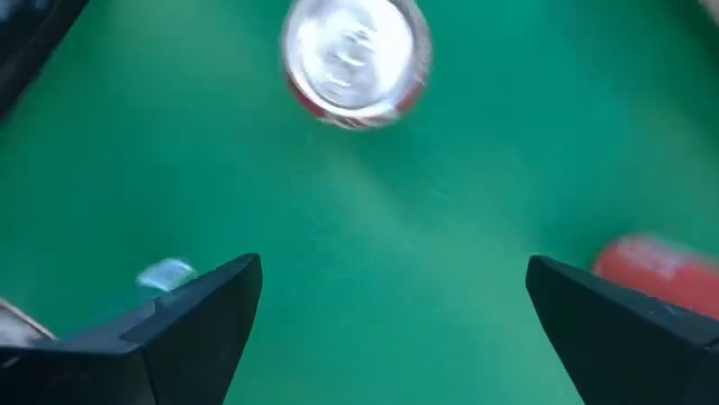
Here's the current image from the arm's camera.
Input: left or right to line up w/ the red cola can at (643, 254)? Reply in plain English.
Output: Right, that's it.
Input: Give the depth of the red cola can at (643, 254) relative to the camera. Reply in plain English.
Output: Roughly 27.2cm from the viewpoint.
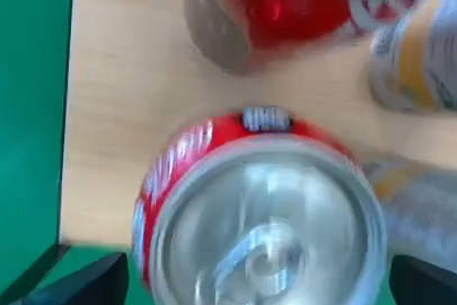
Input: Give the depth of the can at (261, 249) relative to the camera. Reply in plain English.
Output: Roughly 10.1cm from the viewpoint.
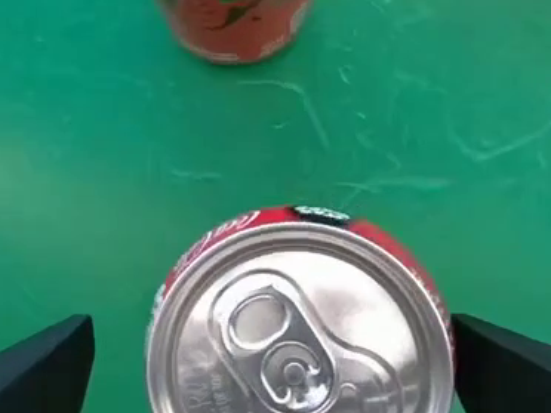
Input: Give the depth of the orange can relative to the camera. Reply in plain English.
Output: Roughly 17.9cm from the viewpoint.
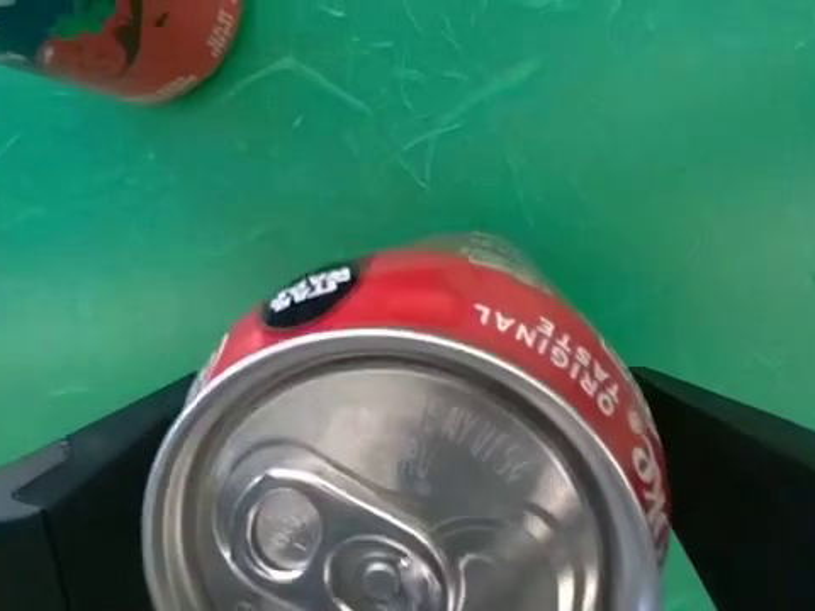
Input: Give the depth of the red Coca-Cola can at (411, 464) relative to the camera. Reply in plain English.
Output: Roughly 6.9cm from the viewpoint.
